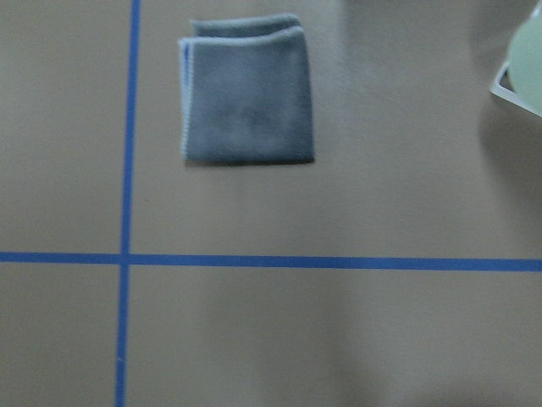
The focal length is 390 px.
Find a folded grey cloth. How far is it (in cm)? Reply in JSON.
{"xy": [246, 90], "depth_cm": 40.0}
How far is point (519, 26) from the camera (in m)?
0.34
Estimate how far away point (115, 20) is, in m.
0.45
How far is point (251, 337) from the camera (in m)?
0.36
